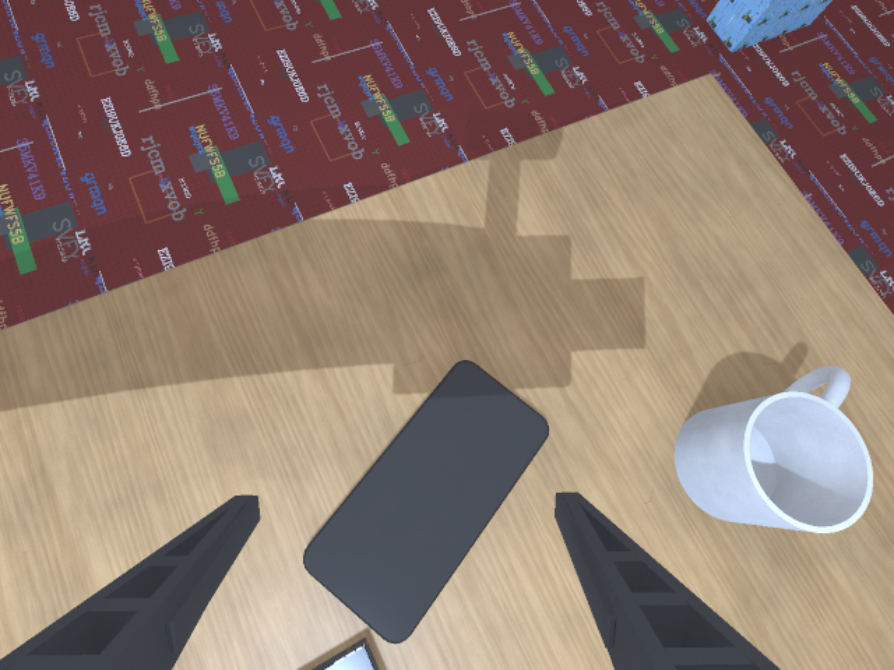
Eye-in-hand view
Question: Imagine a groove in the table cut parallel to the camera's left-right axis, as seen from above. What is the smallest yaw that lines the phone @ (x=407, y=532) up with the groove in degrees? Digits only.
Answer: 52

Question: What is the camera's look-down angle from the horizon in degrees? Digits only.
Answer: 72

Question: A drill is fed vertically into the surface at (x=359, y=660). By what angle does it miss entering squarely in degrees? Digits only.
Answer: 1

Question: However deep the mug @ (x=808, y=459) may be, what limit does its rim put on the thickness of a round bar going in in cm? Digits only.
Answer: 6.7

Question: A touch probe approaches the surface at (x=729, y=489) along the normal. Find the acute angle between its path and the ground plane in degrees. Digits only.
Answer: 0

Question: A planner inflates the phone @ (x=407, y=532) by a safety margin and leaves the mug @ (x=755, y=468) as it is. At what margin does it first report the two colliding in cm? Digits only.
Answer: 8.7

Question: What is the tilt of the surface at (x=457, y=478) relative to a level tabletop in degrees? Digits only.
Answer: 0

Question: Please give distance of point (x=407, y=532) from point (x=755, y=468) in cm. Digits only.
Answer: 23.1

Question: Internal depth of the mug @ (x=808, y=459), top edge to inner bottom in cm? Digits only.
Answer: 6.3

